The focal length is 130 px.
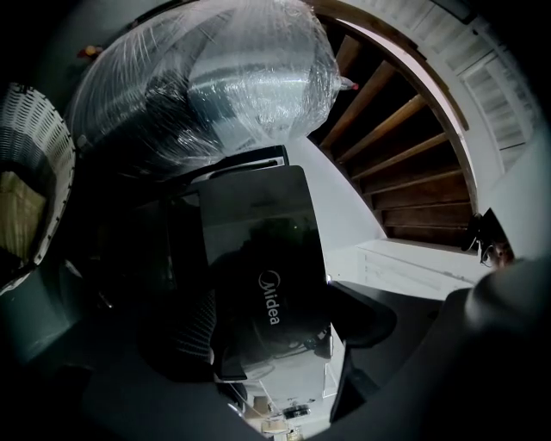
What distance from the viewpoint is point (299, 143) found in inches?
58.48

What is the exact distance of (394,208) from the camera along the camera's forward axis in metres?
1.136

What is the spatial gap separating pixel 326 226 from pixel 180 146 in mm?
1566

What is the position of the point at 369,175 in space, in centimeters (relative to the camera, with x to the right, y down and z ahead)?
(112.3, -52.3, 126.8)

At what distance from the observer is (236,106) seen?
0.271 m

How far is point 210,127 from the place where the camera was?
322 mm

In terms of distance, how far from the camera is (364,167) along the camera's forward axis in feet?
3.780

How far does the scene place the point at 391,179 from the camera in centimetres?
98.5

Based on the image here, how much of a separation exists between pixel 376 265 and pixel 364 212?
108.6 centimetres

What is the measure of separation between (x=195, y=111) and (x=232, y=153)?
0.304 m

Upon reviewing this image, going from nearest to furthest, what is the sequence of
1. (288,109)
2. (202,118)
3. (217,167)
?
(202,118) < (288,109) < (217,167)

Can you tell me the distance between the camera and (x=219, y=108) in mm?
260

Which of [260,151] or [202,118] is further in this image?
[260,151]

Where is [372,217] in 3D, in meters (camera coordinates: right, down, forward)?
(1.339, -0.034, 1.512)

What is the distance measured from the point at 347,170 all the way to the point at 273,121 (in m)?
1.473

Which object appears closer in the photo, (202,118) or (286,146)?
(202,118)

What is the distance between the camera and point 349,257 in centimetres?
246.5

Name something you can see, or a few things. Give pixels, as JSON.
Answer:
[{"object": "wooden staircase", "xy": [405, 146]}]
